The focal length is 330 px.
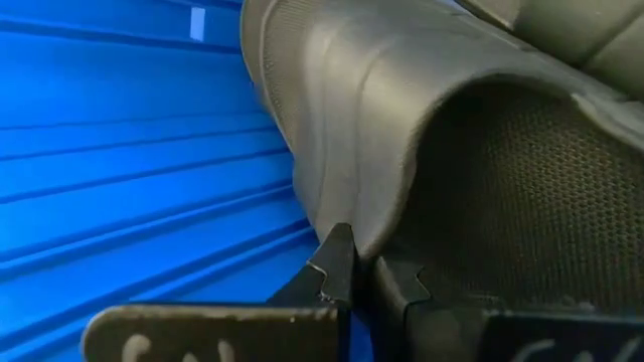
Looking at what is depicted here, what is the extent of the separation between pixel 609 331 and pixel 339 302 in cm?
3.7

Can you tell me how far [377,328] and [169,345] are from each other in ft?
0.178

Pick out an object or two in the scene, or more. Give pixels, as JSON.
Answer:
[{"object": "black slide", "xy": [403, 112]}, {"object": "ribbed wall", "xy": [122, 151]}]

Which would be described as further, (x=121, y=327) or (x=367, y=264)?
(x=367, y=264)

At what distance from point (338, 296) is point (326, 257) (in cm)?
1.7

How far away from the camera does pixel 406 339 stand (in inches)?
2.30

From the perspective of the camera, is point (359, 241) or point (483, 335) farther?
point (359, 241)

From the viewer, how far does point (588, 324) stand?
34 millimetres

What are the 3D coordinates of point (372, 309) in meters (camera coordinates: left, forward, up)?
(-0.012, 0.081, -0.031)

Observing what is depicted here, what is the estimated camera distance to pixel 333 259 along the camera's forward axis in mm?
77

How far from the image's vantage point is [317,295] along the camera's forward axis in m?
0.061

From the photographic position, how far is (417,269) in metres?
0.072

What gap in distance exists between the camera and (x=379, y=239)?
9.0cm

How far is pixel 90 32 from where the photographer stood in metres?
0.174

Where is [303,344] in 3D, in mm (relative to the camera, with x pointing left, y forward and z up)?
(2, 35, -17)

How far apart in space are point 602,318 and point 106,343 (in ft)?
0.175

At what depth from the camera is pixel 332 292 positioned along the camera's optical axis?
6.2 centimetres
